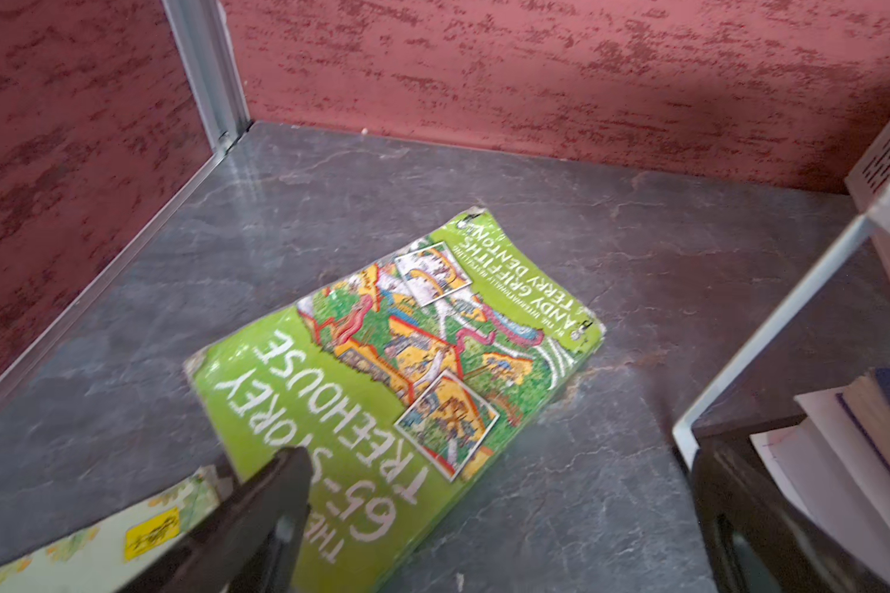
Would a 2 inches advance of the TCP along its approach vector fall short of the green paperback?
Answer:
yes
Is the tool tip left of the green paperback?
Answer:
no
